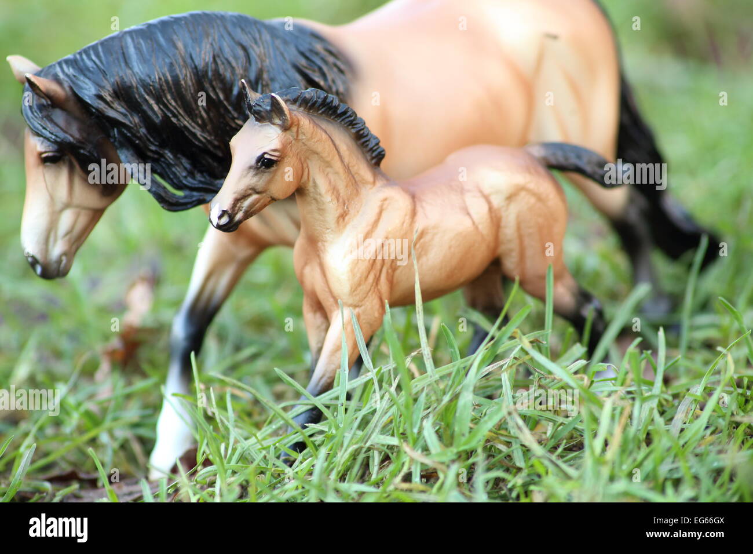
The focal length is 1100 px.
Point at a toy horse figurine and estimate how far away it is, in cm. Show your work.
Position in the image: (394, 212)
Opposite edges: (222, 185), (599, 306)
Apparent size = √((599 - 222)² + (306 - 185)²) = 396 px
True size ≈ 11.5 cm
Depth = focal length × true size / apparent size = 1100 × 11.5 / 396 = 31.9 cm
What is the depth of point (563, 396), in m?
0.323
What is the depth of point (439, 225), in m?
0.325
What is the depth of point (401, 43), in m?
0.362
